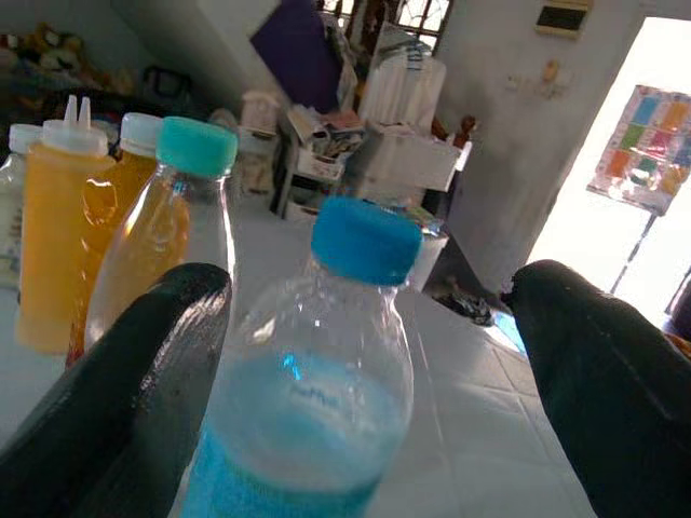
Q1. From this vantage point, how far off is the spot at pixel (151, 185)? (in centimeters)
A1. 17.2 cm

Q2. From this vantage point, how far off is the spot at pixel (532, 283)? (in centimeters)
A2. 9.3 cm

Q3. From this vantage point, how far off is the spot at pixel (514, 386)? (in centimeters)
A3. 51.7 cm

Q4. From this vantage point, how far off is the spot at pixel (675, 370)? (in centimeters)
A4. 6.1 cm

